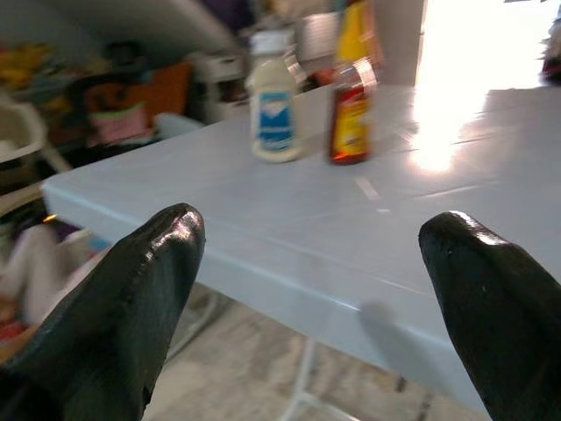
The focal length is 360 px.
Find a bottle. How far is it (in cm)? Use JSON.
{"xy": [353, 76], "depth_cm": 37.9}
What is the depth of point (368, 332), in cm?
21.2
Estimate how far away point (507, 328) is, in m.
0.07
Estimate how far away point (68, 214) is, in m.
0.42
